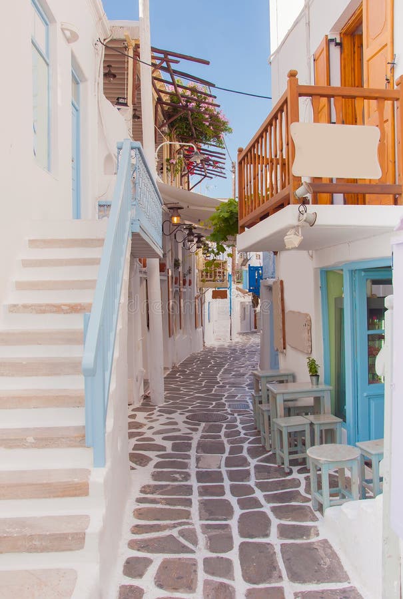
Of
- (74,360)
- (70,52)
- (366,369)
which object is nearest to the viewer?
(74,360)

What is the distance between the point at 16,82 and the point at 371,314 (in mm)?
5098

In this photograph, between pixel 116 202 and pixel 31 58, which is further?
pixel 31 58

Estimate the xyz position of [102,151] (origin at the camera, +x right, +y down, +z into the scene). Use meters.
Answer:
(-2.10, -3.14, 9.83)

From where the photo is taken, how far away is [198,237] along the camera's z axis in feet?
55.7

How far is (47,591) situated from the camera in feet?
8.77

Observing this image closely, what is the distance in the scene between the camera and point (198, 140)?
16641mm

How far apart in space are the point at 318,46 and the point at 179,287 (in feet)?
37.2

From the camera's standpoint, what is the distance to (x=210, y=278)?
24500 millimetres

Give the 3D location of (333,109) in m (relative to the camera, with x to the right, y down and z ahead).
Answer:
(1.83, -2.64, 6.43)

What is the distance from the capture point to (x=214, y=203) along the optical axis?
1148cm

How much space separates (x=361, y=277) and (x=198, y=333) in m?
14.8

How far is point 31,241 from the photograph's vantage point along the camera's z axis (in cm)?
561

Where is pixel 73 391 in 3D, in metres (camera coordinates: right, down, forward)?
(-1.08, 0.77, 3.92)

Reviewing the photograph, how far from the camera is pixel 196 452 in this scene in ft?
21.7

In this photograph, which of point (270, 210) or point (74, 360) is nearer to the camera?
point (74, 360)

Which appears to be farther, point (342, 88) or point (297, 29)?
point (297, 29)

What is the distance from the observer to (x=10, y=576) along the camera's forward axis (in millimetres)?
2799

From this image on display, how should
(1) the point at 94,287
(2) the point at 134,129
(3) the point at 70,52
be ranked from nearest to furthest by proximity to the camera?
1. (1) the point at 94,287
2. (3) the point at 70,52
3. (2) the point at 134,129

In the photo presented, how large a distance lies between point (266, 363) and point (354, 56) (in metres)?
7.39

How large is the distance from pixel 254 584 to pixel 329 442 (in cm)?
302

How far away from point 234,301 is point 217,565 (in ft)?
85.5

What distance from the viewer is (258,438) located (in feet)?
23.4
